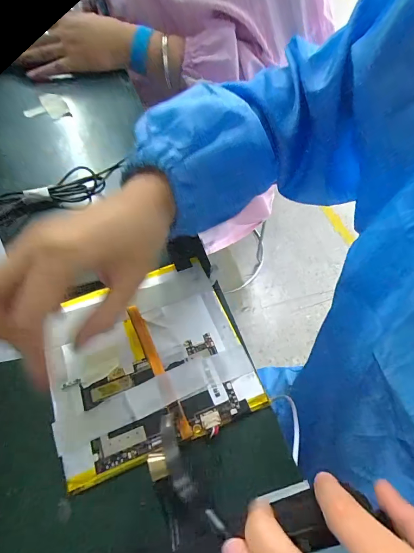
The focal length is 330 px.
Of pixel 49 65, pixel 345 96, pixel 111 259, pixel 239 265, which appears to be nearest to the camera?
pixel 111 259

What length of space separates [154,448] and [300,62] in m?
0.303

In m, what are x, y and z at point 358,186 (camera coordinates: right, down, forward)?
(0.143, -0.084, 0.314)

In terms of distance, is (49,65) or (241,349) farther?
(49,65)

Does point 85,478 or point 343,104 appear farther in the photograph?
point 343,104

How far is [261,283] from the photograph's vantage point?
1146 mm

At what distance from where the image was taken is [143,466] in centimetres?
19.6

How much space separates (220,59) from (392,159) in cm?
27.9

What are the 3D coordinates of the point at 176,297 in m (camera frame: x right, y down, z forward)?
(-0.024, 0.016, 0.256)

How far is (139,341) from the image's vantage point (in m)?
0.234

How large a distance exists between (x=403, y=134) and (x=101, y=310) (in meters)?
0.234

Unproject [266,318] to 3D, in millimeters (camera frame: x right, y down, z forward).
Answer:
(187, 132, 1049)

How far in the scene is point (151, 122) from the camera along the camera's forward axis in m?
0.240

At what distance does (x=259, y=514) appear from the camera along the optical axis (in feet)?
0.448

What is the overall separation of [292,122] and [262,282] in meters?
0.895

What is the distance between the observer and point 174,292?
0.259 m

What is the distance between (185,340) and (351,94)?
222 millimetres

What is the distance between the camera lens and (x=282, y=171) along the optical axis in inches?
12.66

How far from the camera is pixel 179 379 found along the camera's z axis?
0.219 meters

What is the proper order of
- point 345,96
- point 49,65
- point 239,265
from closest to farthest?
point 345,96 < point 49,65 < point 239,265

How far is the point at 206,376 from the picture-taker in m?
0.219

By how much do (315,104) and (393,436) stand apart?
0.255 meters

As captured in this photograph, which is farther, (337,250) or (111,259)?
(337,250)
